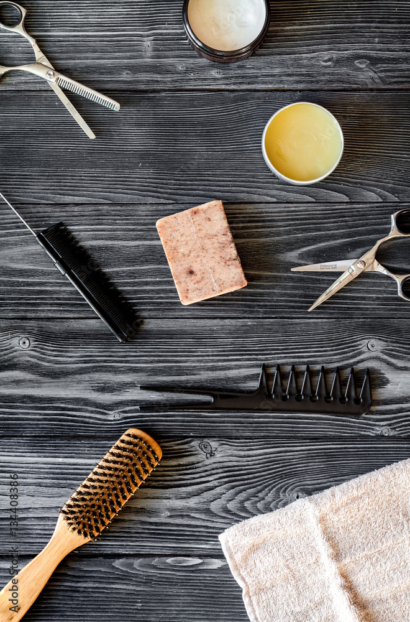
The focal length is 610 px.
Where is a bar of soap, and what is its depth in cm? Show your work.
Location: (201, 253)
Opposite edges: (187, 209), (215, 295)
Apparent span = √((215 − 187)² + (295 − 209)²) = 90 px
True span ≈ 8.0 cm
Distance from the camera = focal length × true span ÷ apparent span = 610 × 8.0 ÷ 90 = 54.2 cm
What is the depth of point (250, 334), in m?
0.563
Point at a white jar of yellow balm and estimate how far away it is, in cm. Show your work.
Location: (302, 143)
Opposite edges: (289, 183), (315, 104)
Apparent span = √((315 − 289)² + (183 − 104)²) = 83 px
True span ≈ 7.4 cm
Distance from the camera = focal length × true span ÷ apparent span = 610 × 7.4 ÷ 83 = 54.4 cm
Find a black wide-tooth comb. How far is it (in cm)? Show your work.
Location: (281, 396)
Opposite edges: (140, 407), (371, 392)
Apparent span = √((371 − 140)² + (407 − 392)²) = 231 px
True span ≈ 21.3 cm
Distance from the camera = focal length × true span ÷ apparent span = 610 × 21.3 ÷ 231 = 56.2 cm
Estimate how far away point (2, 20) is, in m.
0.557
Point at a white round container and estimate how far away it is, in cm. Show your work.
Location: (289, 178)
Opposite edges: (288, 182), (317, 104)
Apparent span = √((317 − 288)² + (182 − 104)²) = 83 px
True span ≈ 7.4 cm
Distance from the camera = focal length × true span ÷ apparent span = 610 × 7.4 ÷ 83 = 54.4 cm
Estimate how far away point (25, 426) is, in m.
0.560
